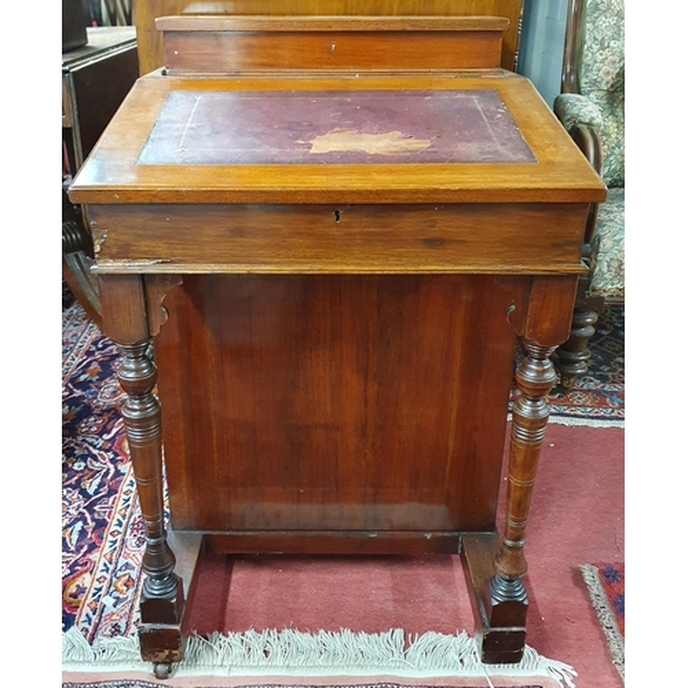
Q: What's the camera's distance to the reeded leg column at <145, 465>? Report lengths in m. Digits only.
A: 1.51
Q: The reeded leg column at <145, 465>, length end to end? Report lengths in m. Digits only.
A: 0.47
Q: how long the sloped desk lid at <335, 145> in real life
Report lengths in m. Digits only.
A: 0.52
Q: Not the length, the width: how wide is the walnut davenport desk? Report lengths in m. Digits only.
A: 0.57
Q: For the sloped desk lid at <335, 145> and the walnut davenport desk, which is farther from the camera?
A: walnut davenport desk
